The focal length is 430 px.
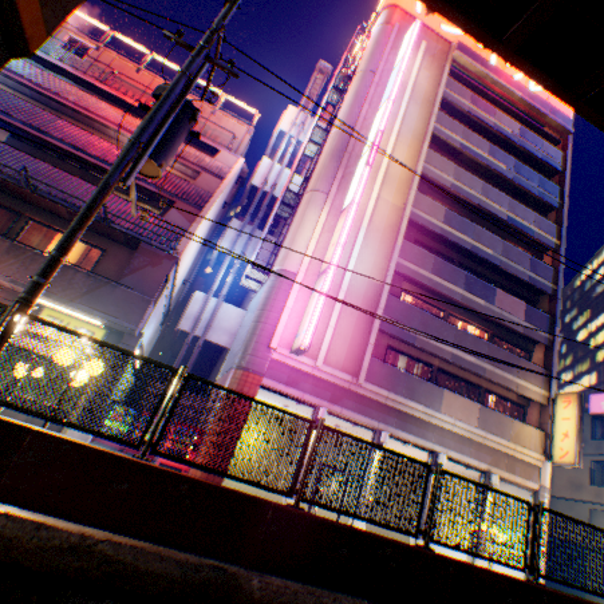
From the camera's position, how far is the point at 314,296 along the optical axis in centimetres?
1745

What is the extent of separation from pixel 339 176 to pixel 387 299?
6.40 metres

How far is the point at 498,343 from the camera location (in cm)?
2295

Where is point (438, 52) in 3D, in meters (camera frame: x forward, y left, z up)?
(25.81, -8.82, 16.04)

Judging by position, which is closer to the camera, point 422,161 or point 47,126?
point 47,126

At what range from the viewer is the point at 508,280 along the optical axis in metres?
24.0

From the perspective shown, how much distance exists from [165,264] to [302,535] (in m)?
12.3

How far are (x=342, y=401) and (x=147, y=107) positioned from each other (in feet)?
42.6

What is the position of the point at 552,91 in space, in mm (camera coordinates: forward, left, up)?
(7737, -4953, 4155)

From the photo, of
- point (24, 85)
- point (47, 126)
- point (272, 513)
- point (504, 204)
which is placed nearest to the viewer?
point (272, 513)

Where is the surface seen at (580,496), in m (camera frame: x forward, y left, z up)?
(27.80, -18.81, -13.02)

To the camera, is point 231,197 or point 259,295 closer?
point 259,295

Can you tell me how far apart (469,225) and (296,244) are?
10.1 meters

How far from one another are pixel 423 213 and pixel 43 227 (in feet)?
54.7

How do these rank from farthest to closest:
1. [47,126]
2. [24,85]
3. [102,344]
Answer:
[24,85] > [47,126] > [102,344]

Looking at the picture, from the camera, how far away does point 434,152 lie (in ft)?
75.9

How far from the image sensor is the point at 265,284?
1955 cm

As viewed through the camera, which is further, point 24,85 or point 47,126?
point 24,85

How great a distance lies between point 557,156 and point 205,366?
26439mm

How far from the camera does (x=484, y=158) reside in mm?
24233

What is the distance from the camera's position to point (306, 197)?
2042cm

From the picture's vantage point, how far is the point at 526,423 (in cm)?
2177

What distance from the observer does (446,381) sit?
21.3 metres
